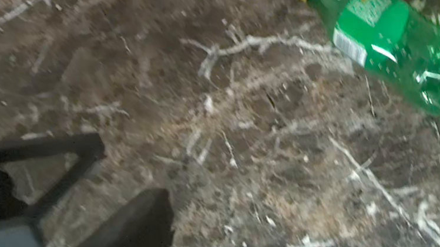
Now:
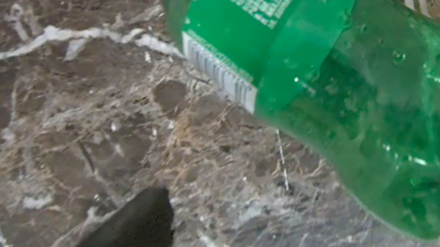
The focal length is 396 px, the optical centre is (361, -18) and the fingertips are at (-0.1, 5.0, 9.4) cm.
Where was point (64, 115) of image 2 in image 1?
[258, 80]
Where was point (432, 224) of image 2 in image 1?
[439, 108]
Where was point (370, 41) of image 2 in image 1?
[413, 33]
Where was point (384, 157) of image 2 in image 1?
[418, 78]
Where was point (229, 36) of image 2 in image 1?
[356, 30]
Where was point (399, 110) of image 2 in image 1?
[424, 60]
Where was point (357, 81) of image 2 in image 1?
[408, 50]
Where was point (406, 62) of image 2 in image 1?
[427, 42]
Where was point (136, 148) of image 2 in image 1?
[296, 96]
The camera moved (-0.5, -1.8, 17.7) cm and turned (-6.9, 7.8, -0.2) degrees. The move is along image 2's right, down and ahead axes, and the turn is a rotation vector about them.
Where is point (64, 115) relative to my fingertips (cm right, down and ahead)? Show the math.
Same point in image 1: (258, 80)
Lens distortion: small
Corrected for the turn = (258, 80) rotated by (6.9, -7.8, 0.2) degrees = (201, 33)
Parallax in x = 201 - 64 = 137 px
Pixels from centre = 201 - 361 = -160 px
Depth = (focal length * move right - pixels from centre * move ahead) / parallax = (396 * (-0.5) - (-160) * 17.7) / 137 = (-198 - (-2832)) / 137 = 2634 / 137 = 19.2 cm
Right of the camera: about -14.5 cm
Down from the camera: about 6.0 cm
Offset = (right, down, depth) - fingertips = (-14.5, 6.0, 19.2) - (-0.1, 5.0, 9.4) = (-14.4, 1.0, 9.8) cm
If I closed now, would that point be between the fingertips? no
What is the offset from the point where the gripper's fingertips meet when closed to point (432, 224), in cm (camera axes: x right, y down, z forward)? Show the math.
Same point in image 1: (439, 108)
Lens distortion: small
Corrected for the turn = (439, 108) rotated by (6.9, -7.8, 0.2) degrees = (382, 56)
Parallax in y = 56 - 224 = -168 px
Pixels from centre = 56 - (-18) = 74 px
Depth = (focal length * move down - pixels from centre * move ahead) / parallax = (396 * (-1.8) - 74 * 17.7) / (-168) = (-712.8 - 1309.8) / (-168) = -2022.6 / (-168) = 12.0 cm
Right of the camera: about 2.2 cm
Down from the camera: about 6.9 cm
Offset = (right, down, depth) - fingertips = (2.2, 6.9, 12.0) - (-0.1, 5.0, 9.4) = (2.3, 1.9, 2.6) cm
If I closed now, would that point be between the fingertips? no
